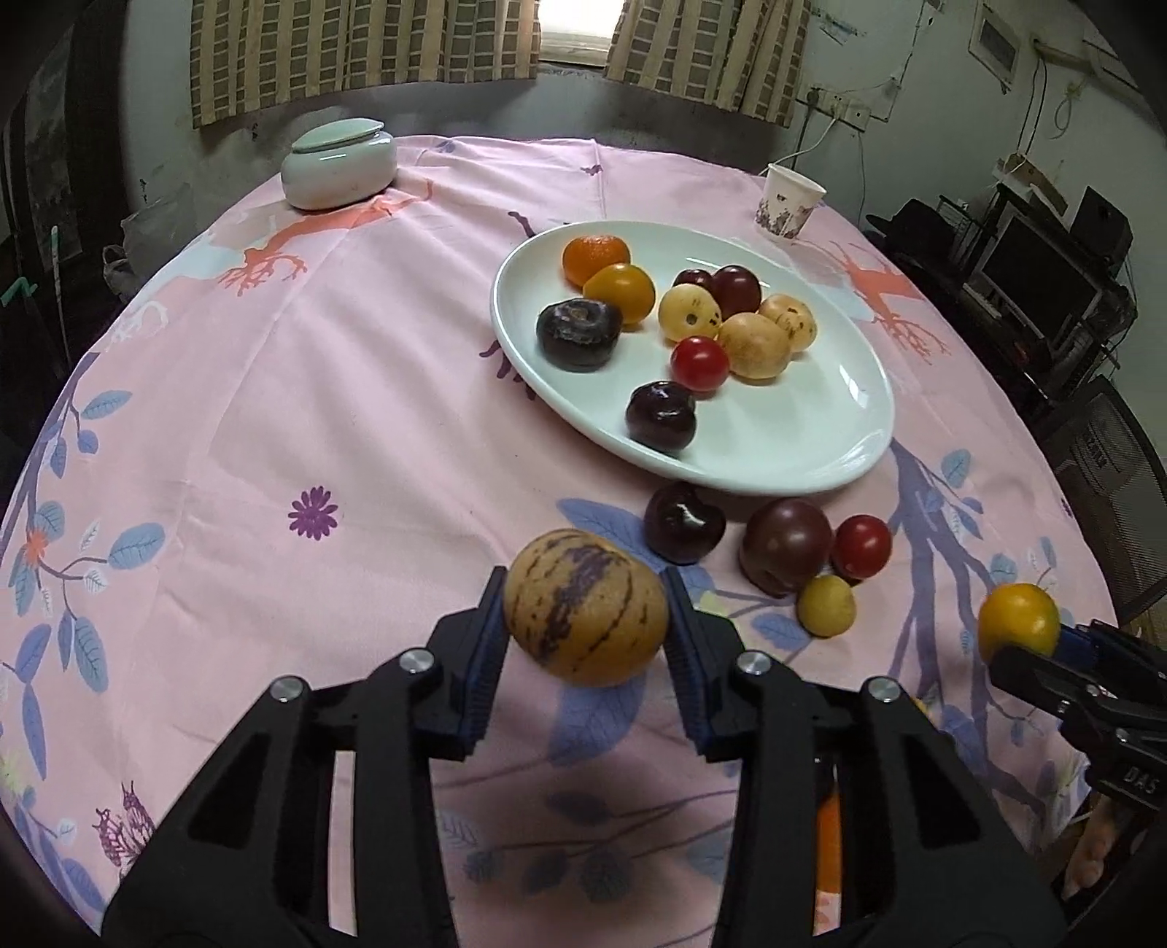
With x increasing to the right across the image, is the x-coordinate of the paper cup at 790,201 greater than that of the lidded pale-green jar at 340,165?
yes
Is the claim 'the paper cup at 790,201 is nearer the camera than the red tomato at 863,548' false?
yes
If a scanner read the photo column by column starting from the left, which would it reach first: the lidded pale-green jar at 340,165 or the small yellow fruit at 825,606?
the lidded pale-green jar
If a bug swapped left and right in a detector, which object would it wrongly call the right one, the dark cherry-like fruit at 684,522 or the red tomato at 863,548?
the dark cherry-like fruit
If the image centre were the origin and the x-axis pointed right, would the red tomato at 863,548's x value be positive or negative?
positive
